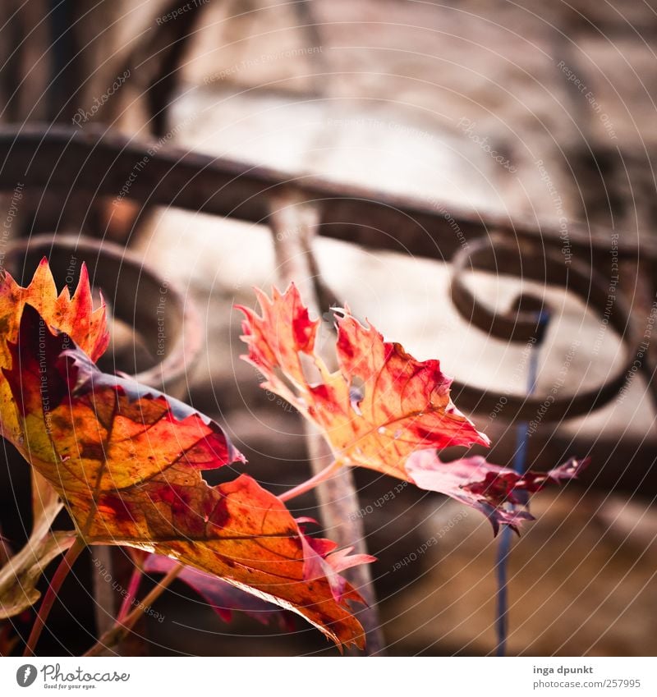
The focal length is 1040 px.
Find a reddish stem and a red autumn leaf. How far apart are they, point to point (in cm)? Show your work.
Reddish stem: at (52, 594), depth ≈ 36.9 cm
Red autumn leaf: at (376, 405), depth ≈ 37.8 cm
Difference across the image ≈ 13.3 cm
Depth difference = 37.8 - 36.9 = 0.9 cm
Distance = √(difference across the image² + depth difference²) = √(13.3² + 0.9²) = 13.3 cm
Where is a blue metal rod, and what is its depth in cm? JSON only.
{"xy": [507, 530], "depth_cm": 45.3}
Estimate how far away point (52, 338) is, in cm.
33.1
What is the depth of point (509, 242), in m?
0.553
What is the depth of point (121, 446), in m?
0.343
